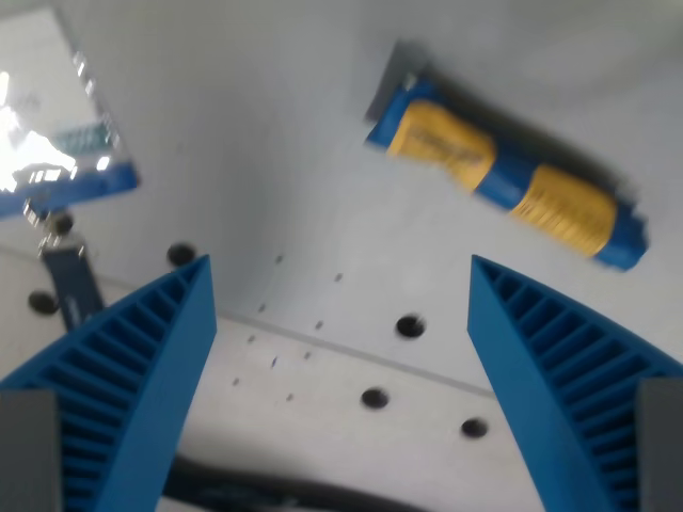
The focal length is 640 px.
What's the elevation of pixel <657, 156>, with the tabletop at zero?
0.0 inches
